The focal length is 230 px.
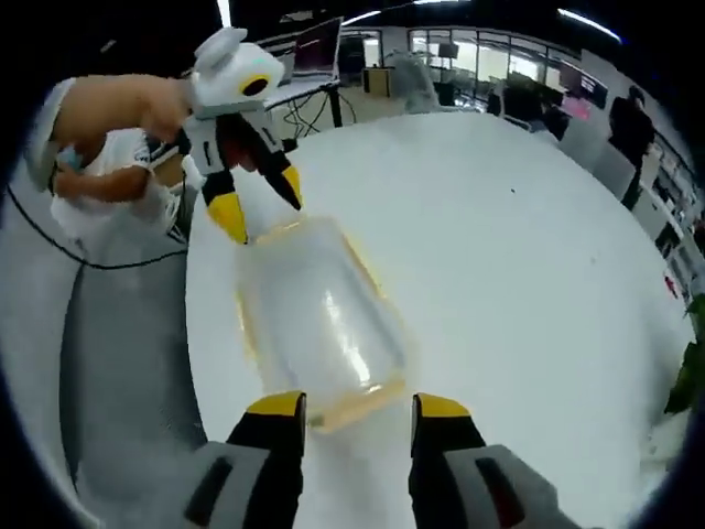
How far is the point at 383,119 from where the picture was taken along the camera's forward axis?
598 millimetres

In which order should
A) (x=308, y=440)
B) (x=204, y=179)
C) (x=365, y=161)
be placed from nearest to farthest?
(x=204, y=179)
(x=308, y=440)
(x=365, y=161)

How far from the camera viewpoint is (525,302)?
0.218 meters

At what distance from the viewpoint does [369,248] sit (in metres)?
0.291

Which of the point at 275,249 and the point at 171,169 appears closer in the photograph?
the point at 275,249

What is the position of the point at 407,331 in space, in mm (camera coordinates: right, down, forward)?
(53, 52, 224)

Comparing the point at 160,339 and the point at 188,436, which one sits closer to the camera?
the point at 188,436

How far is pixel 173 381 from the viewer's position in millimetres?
215

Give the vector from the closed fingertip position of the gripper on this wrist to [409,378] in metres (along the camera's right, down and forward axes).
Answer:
(0.040, 0.036, 0.069)

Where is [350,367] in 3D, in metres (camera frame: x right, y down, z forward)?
(-0.003, 0.084, 0.210)

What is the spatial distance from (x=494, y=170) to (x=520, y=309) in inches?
12.89

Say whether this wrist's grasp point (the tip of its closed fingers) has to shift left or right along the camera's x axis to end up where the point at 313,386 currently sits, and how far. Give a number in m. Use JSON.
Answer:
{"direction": "left", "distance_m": 0.050}

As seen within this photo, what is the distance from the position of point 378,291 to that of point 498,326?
0.140 metres

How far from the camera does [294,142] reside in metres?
0.520

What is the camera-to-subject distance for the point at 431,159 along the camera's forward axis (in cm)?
41.6

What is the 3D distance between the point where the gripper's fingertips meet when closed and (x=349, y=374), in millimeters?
87

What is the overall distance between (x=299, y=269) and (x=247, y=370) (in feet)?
0.453

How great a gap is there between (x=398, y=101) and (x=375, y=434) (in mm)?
4108

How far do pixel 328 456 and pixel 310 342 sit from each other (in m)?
0.118

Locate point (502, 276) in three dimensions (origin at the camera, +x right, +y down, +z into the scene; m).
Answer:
(0.182, -0.004, 0.242)

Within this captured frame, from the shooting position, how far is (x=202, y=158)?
0.146 metres

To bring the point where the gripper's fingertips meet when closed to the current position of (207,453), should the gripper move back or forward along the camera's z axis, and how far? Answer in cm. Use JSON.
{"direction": "back", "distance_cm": 8.4}

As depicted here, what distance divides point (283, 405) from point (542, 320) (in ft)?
0.902

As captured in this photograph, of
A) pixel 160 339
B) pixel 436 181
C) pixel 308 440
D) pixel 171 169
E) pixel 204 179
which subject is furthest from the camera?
pixel 171 169

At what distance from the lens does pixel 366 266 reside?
0.276m

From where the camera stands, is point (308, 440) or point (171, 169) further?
point (171, 169)

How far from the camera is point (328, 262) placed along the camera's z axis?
0.286 meters
